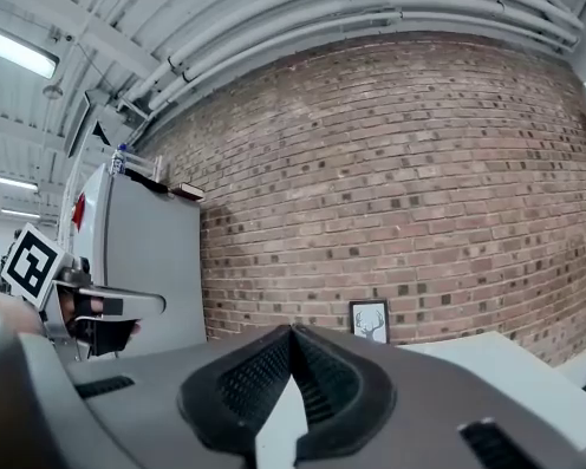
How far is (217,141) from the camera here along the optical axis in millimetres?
1064

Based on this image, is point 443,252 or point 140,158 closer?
point 443,252

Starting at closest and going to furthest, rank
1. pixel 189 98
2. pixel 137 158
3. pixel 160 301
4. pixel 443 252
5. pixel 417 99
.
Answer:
pixel 160 301, pixel 443 252, pixel 417 99, pixel 137 158, pixel 189 98

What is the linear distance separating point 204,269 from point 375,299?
0.913 metres

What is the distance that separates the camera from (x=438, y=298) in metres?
0.574

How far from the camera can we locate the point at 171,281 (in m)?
0.726

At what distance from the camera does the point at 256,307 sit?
0.841m

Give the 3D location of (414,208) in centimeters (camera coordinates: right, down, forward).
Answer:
(49.1, -10.8, 64.7)

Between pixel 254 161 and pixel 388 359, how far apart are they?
1.017 metres

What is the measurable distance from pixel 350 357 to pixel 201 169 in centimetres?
129.7

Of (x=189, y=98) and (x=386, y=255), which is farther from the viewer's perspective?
(x=189, y=98)

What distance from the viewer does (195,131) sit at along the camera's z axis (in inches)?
46.33

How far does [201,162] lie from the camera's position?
1096 millimetres

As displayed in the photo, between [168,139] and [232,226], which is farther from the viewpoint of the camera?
[168,139]

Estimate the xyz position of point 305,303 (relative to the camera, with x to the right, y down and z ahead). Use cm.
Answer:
(5.5, 30.4, 76.1)

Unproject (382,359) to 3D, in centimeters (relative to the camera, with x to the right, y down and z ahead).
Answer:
(3.8, 5.3, 6.2)

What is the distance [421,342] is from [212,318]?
3.489 ft

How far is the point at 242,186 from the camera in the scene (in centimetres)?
94.6

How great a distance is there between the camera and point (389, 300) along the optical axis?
644 mm

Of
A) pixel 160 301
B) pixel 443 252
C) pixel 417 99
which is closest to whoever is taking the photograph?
pixel 160 301

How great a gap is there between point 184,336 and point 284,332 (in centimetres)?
93.3

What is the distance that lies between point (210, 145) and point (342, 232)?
102.1cm

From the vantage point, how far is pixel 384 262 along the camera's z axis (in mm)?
669
